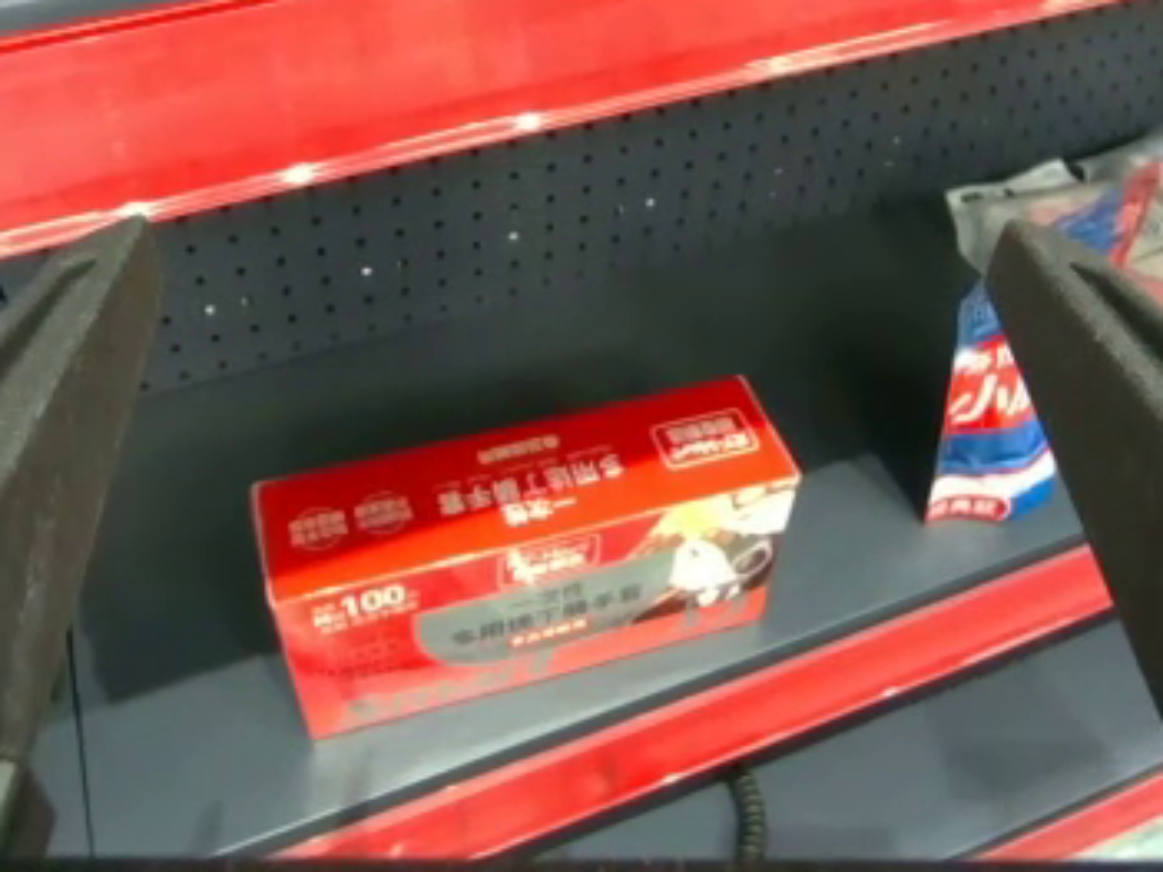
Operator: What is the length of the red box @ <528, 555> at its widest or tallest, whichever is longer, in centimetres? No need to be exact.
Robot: ~24 cm
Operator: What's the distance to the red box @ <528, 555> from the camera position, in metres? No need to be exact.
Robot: ~0.46 m
